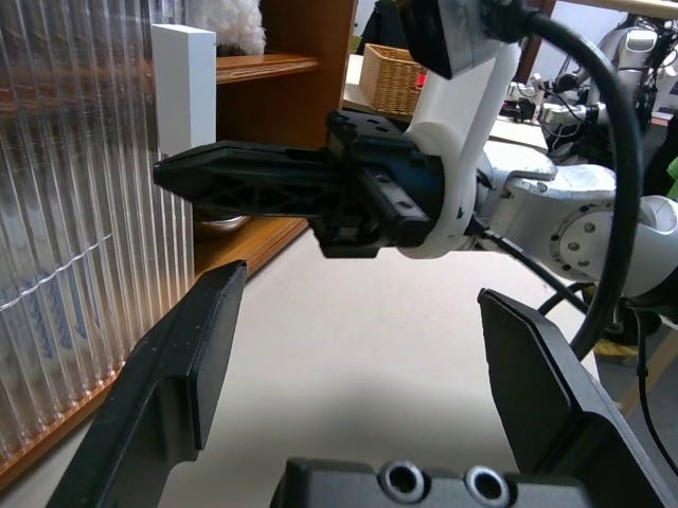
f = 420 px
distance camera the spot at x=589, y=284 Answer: 9.6in
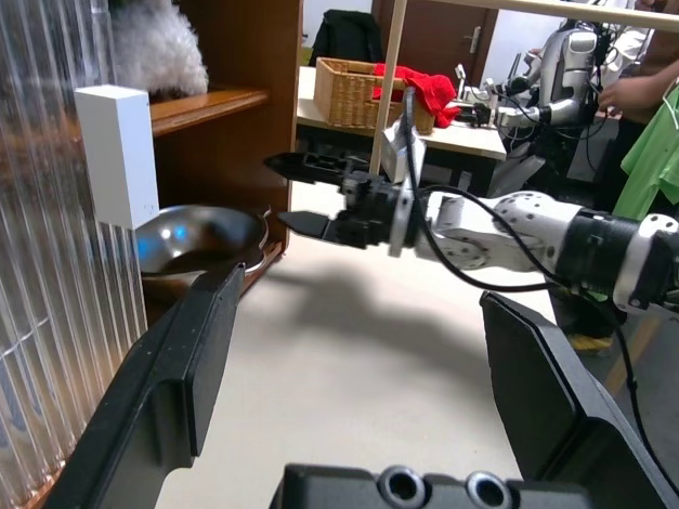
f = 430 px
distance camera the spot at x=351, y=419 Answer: 11.8in
